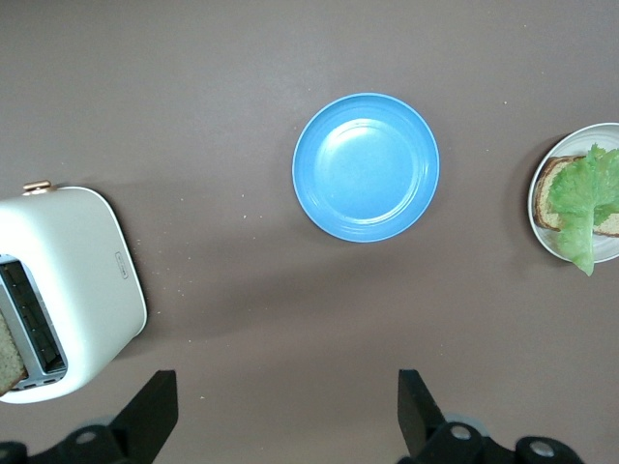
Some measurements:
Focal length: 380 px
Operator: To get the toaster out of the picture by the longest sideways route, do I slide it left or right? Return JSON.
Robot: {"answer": "right"}
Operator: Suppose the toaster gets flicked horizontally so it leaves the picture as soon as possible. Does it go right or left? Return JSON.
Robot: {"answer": "left"}
